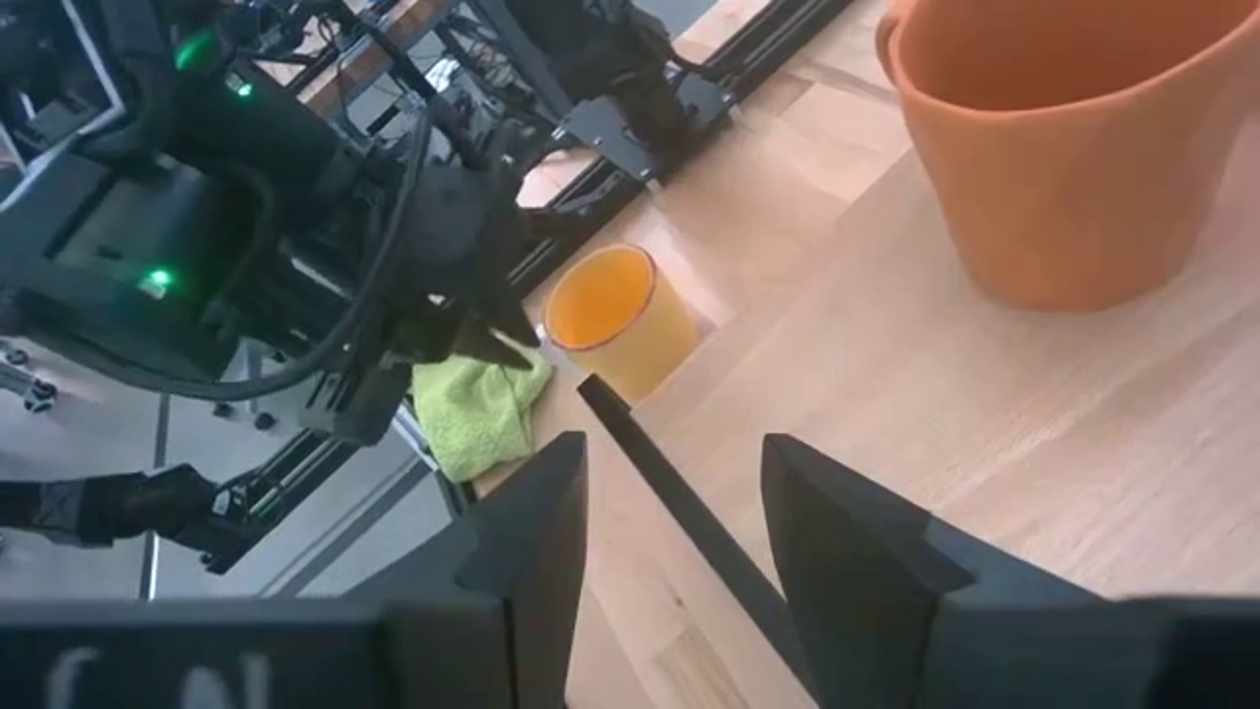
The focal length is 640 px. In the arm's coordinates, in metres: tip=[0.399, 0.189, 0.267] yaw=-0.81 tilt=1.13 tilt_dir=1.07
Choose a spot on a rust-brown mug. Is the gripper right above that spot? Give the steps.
Rust-brown mug: at (1075, 119)
Going straight down, the gripper lands at: (894, 640)
Gap right in the image ≈ 0.088 m
Gap up in the image ≈ 0.084 m
Image right, in the arm's axes = (cos(yaw), sin(yaw)) = (cos(-0.81), sin(-0.81)) = (0.689, -0.724)
Image up, in the arm's axes = (-sin(yaw), cos(yaw)) = (0.724, 0.689)
Move = gap right × image right + gap up × image up = 0.088 × (0.689, -0.724) + 0.084 × (0.724, 0.689) = (0.121, -0.006) m
New position = tip + move = (0.399, 0.189) + (0.121, -0.006) = (0.520, 0.183) m
Length of the move = √(0.121² + (-0.006)²) = 0.121 m
Lined up (within 0.02 m)? 0.121 ≥ 0.02, so no
